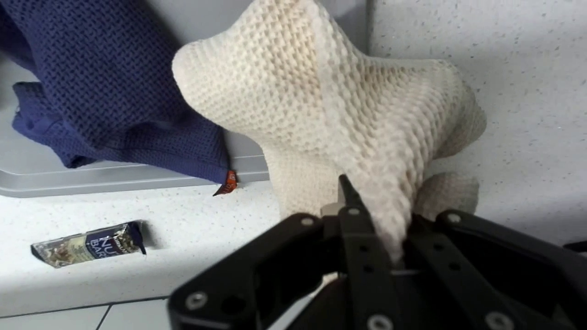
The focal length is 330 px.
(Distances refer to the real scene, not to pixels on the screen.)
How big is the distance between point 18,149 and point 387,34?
372mm

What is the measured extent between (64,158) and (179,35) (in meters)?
0.155

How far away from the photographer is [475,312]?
0.073m

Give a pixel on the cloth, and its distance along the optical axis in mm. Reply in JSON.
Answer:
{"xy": [317, 101], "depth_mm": 150}

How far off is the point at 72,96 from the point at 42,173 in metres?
0.176

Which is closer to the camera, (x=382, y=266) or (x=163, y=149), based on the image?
(x=382, y=266)

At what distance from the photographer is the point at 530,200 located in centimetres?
34.6

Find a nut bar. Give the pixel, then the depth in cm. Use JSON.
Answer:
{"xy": [89, 244], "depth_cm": 38.9}

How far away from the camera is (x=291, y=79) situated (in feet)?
0.487

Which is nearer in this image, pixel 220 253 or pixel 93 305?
pixel 220 253

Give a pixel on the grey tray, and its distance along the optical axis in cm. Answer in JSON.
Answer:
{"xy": [133, 181], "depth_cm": 33.8}

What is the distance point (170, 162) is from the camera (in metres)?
0.325

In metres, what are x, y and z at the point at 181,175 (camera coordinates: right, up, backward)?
(-0.115, -0.014, -0.335)

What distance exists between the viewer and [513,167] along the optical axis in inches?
12.83

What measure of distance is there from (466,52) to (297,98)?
7.59 inches

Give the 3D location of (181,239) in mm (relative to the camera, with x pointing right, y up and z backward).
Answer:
(-137, -94, -401)

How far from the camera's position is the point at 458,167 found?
329 millimetres

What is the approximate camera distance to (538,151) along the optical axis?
315mm

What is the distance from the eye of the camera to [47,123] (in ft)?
0.805

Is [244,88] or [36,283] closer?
[244,88]
